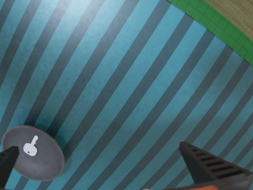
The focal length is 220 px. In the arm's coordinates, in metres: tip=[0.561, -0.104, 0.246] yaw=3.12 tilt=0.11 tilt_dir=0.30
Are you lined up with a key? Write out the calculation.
Key: at (31, 147)
Going straight down, the gripper lands at: (113, 75)
Error right in the picture ≈ -0.128 m
Error up in the picture ≈ -0.114 m
Picture right, in the arm's axes = (cos(yaw), sin(yaw)) = (cos(3.12), sin(3.12)) = (-1.000, 0.022)
Picture up, in the arm's axes = (-sin(yaw), cos(yaw)) = (-0.022, -1.000)
Move = error right × picture right + error up × picture up = -0.128 × (-1.000, 0.022) + (-0.114) × (-0.022, -1.000) = (0.131, 0.111) m
New position = tip + move = (0.561, -0.104) + (0.131, 0.111) = (0.692, 0.007) m
Distance to move = √(0.131² + 0.111²) = 0.172 m
Lined up (within 0.02 m)? 0.172 ≥ 0.02, so no
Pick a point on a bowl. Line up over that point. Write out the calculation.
Bowl: at (43, 158)
Going straight down, the gripper lands at: (113, 75)
Error right in the picture ≈ -0.112 m
Error up in the picture ≈ -0.136 m
Picture right, in the arm's axes = (cos(yaw), sin(yaw)) = (cos(3.12), sin(3.12)) = (-1.000, 0.022)
Picture up, in the arm's axes = (-sin(yaw), cos(yaw)) = (-0.022, -1.000)
Move = error right × picture right + error up × picture up = -0.112 × (-1.000, 0.022) + (-0.136) × (-0.022, -1.000) = (0.115, 0.134) m
New position = tip + move = (0.561, -0.104) + (0.115, 0.134) = (0.676, 0.030) m
Distance to move = √(0.115² + 0.134²) = 0.177 m
Lined up before moving (within 0.02 m)? 0.177 ≥ 0.02, so no
